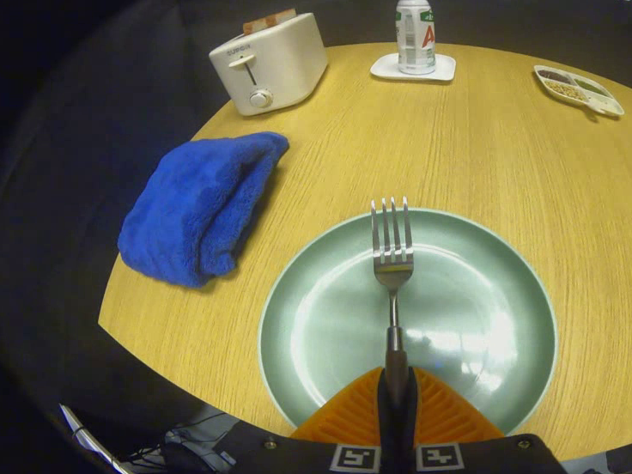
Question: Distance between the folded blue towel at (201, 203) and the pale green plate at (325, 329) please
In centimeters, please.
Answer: roughly 15.0 centimetres

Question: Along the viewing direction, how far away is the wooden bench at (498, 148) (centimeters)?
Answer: roughly 23.8 centimetres

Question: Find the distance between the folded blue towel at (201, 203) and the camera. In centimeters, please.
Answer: roughly 22.0 centimetres

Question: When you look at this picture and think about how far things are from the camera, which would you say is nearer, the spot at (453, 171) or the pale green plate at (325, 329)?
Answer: the pale green plate at (325, 329)

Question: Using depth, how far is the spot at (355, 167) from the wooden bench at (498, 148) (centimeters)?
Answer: roughly 15.4 centimetres

